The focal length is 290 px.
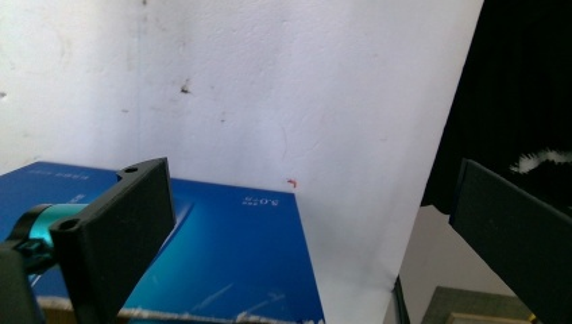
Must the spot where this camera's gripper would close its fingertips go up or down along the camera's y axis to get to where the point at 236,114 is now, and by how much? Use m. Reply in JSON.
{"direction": "up", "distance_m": 0.051}

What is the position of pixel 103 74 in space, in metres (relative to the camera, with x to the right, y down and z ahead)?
(-0.159, -0.076, 0.254)

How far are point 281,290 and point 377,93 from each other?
202 millimetres

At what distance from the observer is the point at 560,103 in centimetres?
33.8

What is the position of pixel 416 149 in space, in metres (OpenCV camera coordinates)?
(0.137, -0.012, 0.302)

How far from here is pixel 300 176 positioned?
29.8 cm

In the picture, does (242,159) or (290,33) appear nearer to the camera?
(290,33)

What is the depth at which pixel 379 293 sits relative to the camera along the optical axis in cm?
35.4

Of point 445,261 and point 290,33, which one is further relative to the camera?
point 445,261

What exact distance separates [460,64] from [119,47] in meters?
0.31

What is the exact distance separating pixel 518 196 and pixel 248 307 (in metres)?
0.13

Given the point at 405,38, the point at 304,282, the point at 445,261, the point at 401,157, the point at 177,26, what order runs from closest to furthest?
the point at 304,282, the point at 177,26, the point at 405,38, the point at 401,157, the point at 445,261

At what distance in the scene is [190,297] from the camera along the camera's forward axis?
148 mm

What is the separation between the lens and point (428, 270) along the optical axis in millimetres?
1141

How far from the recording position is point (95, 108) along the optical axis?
10.31 inches

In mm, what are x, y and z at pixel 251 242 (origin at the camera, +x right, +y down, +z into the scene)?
(-23, 57, 205)

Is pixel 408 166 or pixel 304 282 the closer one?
pixel 304 282

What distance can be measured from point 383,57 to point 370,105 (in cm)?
4.6

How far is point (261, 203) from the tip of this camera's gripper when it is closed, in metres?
0.16

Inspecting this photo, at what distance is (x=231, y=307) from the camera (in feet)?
0.48

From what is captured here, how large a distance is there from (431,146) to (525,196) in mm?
251

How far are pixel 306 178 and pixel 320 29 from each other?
0.466ft

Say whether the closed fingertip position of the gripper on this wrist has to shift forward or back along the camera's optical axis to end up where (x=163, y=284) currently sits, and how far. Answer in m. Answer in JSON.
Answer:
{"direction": "forward", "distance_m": 0.041}

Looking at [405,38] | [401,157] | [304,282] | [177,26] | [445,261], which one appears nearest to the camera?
[304,282]

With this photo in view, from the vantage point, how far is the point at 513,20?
0.34m

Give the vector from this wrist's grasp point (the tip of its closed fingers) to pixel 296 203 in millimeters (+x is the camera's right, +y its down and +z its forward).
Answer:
(0, 34, 168)

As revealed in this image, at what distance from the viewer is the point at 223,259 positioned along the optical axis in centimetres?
18.1
